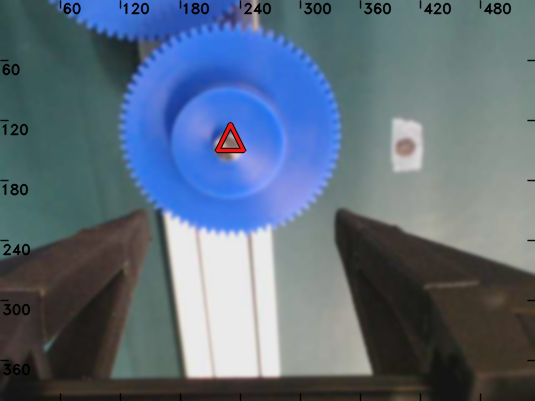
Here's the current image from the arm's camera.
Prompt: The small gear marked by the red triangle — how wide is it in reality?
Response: Around 10.1 centimetres across.

